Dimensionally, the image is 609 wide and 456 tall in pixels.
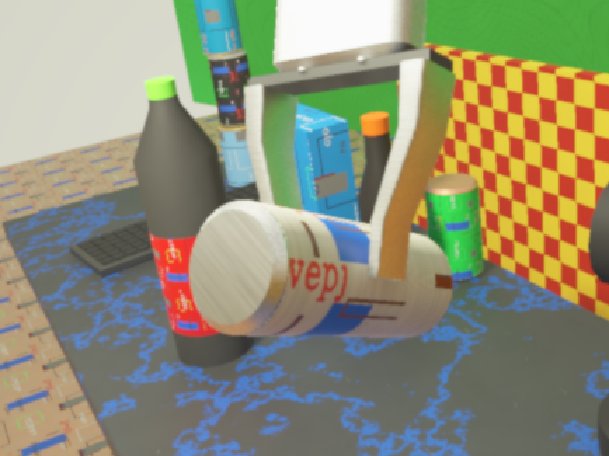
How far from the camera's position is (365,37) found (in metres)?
0.360

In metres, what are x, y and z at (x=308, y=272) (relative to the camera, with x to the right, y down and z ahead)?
(0.001, 0.017, 0.317)

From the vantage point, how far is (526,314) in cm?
91.2

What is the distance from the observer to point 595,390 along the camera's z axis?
767 millimetres

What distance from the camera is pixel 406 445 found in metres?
0.735

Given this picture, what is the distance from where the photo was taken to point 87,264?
121.5cm

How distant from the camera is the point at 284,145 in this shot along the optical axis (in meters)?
0.407

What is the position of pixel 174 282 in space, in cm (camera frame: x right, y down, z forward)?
(-13.7, 5.8, 87.6)

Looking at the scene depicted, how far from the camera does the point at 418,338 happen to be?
2.951 feet

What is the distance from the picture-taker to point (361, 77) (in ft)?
1.223

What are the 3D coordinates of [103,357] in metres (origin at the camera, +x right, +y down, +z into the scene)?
(-0.234, 0.150, 0.966)

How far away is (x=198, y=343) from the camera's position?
899 mm
